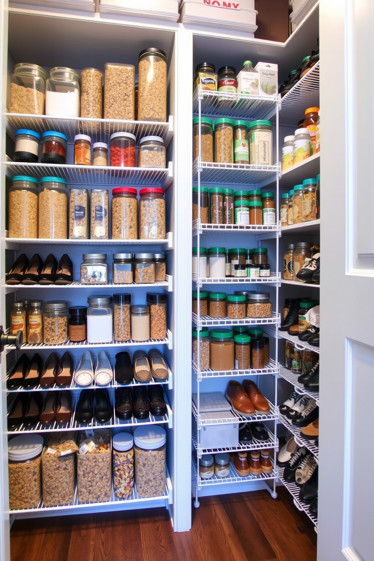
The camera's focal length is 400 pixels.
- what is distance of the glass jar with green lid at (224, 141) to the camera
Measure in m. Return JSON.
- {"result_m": 1.72}
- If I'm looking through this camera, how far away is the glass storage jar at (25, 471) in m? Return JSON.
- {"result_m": 1.58}
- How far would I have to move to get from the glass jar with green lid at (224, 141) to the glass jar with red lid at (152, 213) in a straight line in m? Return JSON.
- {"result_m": 0.45}
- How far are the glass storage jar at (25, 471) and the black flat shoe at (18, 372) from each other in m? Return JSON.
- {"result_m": 0.38}
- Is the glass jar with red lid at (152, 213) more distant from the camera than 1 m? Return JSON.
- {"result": true}
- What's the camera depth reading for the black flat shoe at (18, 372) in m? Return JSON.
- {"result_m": 1.62}
